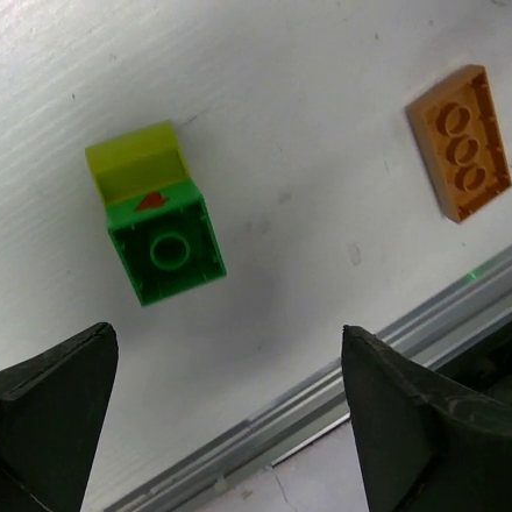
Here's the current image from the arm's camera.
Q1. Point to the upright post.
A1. I don't see an upright post.

